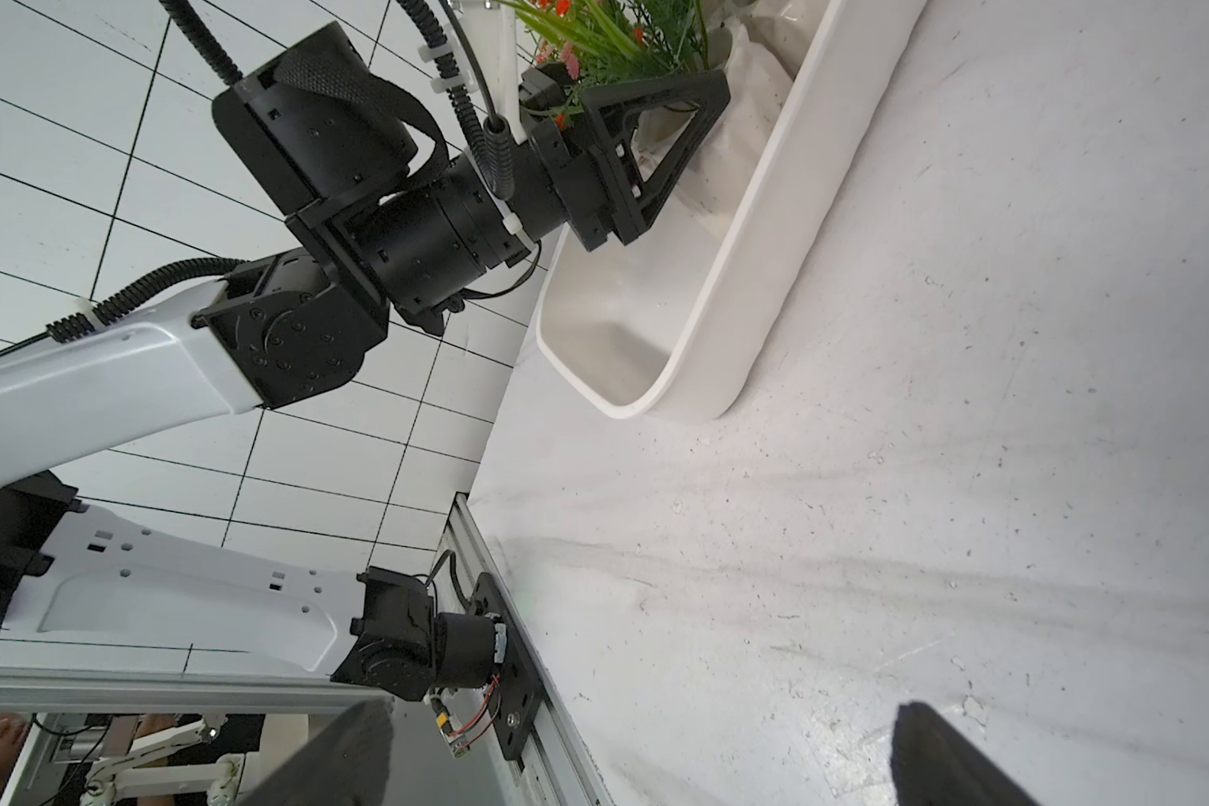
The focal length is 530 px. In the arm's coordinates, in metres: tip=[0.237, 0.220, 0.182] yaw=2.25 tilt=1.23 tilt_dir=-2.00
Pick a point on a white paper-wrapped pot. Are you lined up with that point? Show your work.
White paper-wrapped pot: at (747, 95)
Going straight down, the gripper lands at: (1017, 751)
Error right in the picture ≈ -0.005 m
Error up in the picture ≈ 0.285 m
Picture right, in the arm's axes = (cos(yaw), sin(yaw)) = (cos(2.25), sin(2.25)) = (-0.628, 0.778)
Picture up, in the arm's axes = (-sin(yaw), cos(yaw)) = (-0.778, -0.628)
Move = error right × picture right + error up × picture up = -0.005 × (-0.628, 0.778) + 0.285 × (-0.778, -0.628) = (-0.219, -0.183) m
New position = tip + move = (0.237, 0.220) + (-0.219, -0.183) = (0.018, 0.037) m
Length of the move = √((-0.219)² + (-0.183)²) = 0.285 m
Lined up (within 0.02 m)? 0.285 ≥ 0.02, so no
